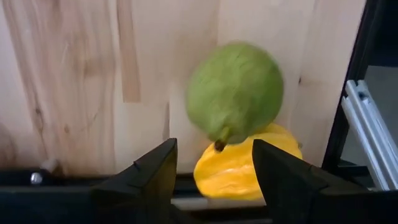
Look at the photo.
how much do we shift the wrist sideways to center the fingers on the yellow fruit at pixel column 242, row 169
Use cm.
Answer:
right by 2.9 cm
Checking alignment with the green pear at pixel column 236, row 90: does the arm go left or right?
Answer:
right
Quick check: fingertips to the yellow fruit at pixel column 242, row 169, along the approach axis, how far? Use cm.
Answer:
6.0 cm
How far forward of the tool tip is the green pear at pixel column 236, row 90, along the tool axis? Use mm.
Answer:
38 mm
